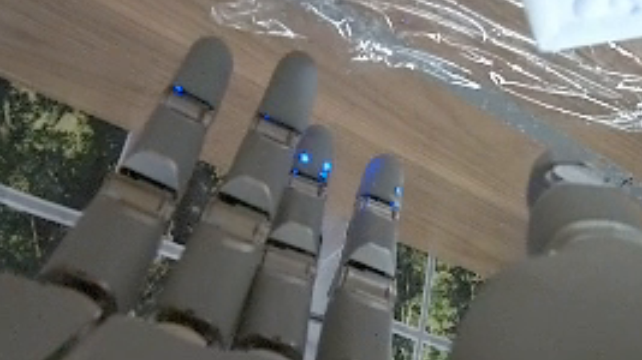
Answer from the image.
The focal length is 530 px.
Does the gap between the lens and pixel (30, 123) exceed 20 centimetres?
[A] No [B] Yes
[B]
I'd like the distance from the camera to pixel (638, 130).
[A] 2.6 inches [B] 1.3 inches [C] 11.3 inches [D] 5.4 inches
[C]
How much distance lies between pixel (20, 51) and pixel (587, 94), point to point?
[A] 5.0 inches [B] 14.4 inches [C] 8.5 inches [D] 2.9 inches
[B]
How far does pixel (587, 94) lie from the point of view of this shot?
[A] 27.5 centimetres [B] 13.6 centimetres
[A]
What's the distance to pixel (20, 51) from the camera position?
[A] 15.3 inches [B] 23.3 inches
[A]
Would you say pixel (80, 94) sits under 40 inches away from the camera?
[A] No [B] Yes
[B]
